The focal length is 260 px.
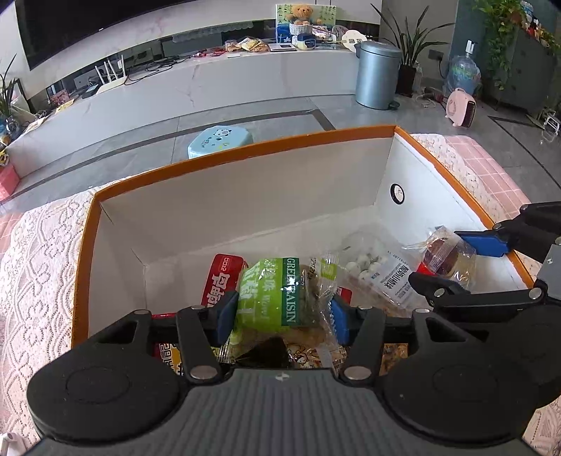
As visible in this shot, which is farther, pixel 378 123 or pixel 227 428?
pixel 378 123

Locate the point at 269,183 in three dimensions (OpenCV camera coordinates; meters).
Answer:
(-0.011, -0.045, 0.232)

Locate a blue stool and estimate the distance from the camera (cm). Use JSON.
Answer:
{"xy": [219, 140], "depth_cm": 87.1}

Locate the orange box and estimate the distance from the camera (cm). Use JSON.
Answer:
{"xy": [245, 149], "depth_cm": 20.0}

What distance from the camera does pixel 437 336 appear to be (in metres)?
0.078

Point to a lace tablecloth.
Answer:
(39, 263)

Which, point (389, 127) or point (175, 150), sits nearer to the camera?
point (389, 127)

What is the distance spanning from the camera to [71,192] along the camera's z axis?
3.282 feet

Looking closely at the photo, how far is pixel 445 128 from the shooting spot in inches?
49.31

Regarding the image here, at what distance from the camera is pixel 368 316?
93mm

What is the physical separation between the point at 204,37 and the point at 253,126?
0.760m

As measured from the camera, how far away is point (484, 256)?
0.157 metres

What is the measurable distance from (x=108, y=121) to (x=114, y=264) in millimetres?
1495

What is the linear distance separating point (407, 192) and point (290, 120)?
113.6 centimetres

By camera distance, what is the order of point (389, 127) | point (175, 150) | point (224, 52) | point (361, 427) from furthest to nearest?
point (224, 52)
point (175, 150)
point (389, 127)
point (361, 427)

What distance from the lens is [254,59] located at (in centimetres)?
117.9

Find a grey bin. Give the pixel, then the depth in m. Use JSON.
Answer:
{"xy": [377, 77], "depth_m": 1.199}

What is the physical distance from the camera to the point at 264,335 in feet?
0.410

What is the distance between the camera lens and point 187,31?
1.150 metres

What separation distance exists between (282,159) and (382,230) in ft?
0.471

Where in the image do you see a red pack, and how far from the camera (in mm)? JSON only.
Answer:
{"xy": [221, 281], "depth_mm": 228}

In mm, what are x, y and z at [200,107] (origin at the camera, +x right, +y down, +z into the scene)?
(-467, -725, 1327)

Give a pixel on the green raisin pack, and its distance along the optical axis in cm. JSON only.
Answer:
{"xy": [270, 295], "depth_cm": 12.9}
